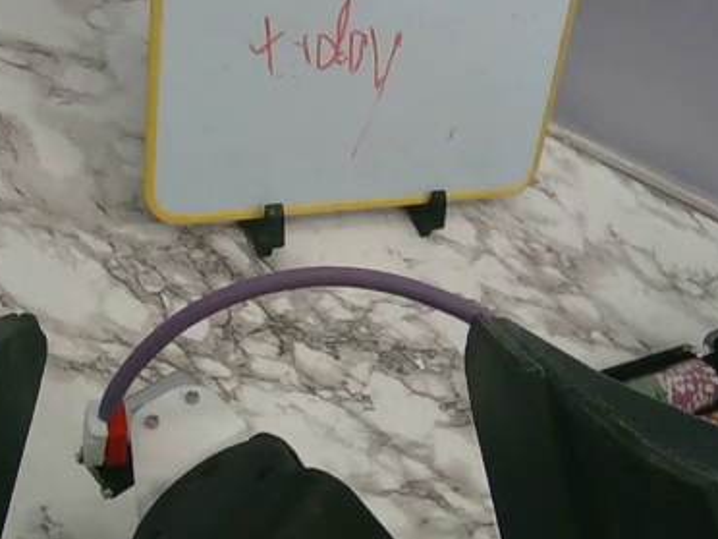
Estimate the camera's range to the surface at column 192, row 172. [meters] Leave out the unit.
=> 0.49
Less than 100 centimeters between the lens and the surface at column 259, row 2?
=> yes
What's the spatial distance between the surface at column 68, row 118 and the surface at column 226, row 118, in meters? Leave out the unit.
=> 0.13
